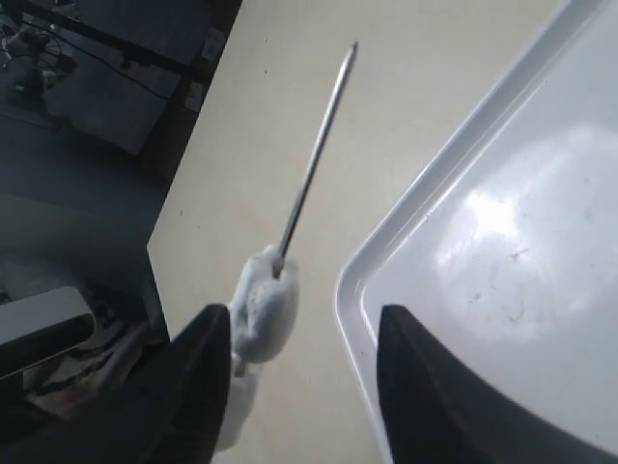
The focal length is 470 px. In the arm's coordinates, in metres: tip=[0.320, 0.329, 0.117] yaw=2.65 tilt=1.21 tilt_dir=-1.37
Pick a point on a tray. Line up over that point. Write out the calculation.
Tray: at (496, 246)
Where the gripper would land: (600, 378)
Offset right in the picture ≈ -0.036 m
Offset up in the picture ≈ 0.065 m
Picture right, in the arm's axes = (cos(yaw), sin(yaw)) = (cos(2.65), sin(2.65)) = (-0.882, 0.472)
Picture up, in the arm's axes = (-sin(yaw), cos(yaw)) = (-0.472, -0.882)
Move = offset right × picture right + offset up × picture up = -0.036 × (-0.882, 0.472) + 0.065 × (-0.472, -0.882) = (0.001, -0.074) m
New position = tip + move = (0.320, 0.329) + (0.001, -0.074) = (0.321, 0.255) m
Length of the move = √(0.001² + (-0.074)²) = 0.074 m
Lined up to begin with (within 0.02 m)? 0.074 ≥ 0.02, so no
